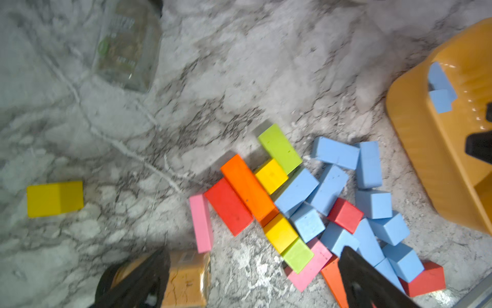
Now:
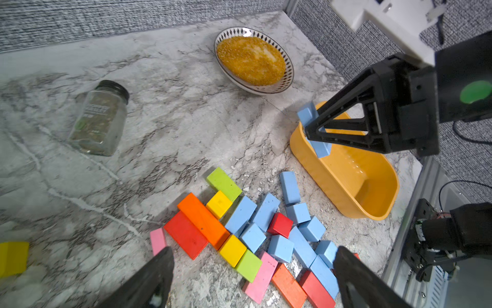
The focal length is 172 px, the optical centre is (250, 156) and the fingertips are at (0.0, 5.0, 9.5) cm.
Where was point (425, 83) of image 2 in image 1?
out of view
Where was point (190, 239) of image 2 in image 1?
[233, 213]
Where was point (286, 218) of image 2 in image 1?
[355, 208]
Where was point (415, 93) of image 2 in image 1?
out of view
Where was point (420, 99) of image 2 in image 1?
out of view
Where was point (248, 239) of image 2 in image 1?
[302, 227]
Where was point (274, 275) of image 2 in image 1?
[324, 267]
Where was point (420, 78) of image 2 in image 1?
out of view
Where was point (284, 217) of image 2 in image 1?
[352, 206]
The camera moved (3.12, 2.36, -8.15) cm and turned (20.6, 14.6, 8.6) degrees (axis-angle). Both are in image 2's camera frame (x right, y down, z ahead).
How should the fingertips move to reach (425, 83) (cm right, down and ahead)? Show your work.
Same point in image 1: out of view, so can't triangulate
Depth by eye ≈ 10.9 cm
Right of the camera ≈ 11.1 cm
Down from the camera ≈ -4.4 cm
Offset = (right, down, depth) - fingertips = (11.1, -4.4, 10.9) - (0.0, 5.0, 9.5) = (11.1, -9.4, 1.4) cm
Would closing now pinch that exact spot? no
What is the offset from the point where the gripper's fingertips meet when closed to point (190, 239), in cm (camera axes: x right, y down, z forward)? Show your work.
Same point in image 1: (233, 213)
Lens distortion: small
Corrected for the turn = (233, 213) rotated by (-20.6, -14.6, -8.6) degrees = (194, 309)
Parallax in y = 309 - 239 = 70 px
Pixels from centre = 309 - 156 = 153 px
Depth = (focal length · move down - pixels from centre · move ahead) / parallax = (172 · 2.36 - 153 · (-8.15)) / 70 = (405.92 - (-1246.95)) / 70 = 1652.87 / 70 = 23.6 cm
Right of the camera ≈ -8.3 cm
Down from the camera ≈ 10.7 cm
Offset = (right, down, depth) - fingertips = (-8.3, 10.7, 23.6) - (0.0, 5.0, 9.5) = (-8.3, 5.7, 14.1) cm
Would closing now pinch that exact spot? no
